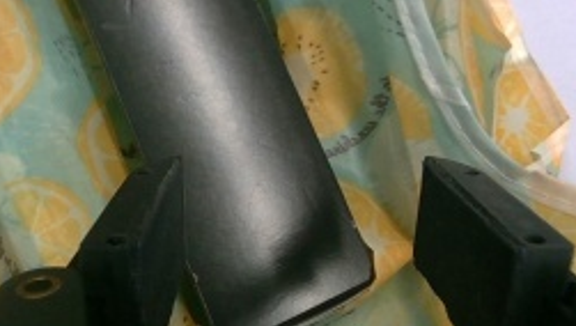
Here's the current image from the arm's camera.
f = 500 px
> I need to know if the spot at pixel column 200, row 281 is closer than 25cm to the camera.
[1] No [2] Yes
[2]
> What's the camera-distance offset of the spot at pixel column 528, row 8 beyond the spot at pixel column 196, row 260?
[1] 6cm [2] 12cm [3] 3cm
[2]
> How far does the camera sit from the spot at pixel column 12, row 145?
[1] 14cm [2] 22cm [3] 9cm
[1]
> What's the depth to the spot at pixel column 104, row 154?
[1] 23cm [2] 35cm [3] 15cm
[3]
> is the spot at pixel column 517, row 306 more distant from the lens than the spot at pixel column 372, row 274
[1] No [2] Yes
[1]
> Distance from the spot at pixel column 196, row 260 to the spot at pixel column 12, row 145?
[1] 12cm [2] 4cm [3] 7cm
[3]
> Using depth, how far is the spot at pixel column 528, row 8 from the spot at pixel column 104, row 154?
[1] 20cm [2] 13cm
[1]
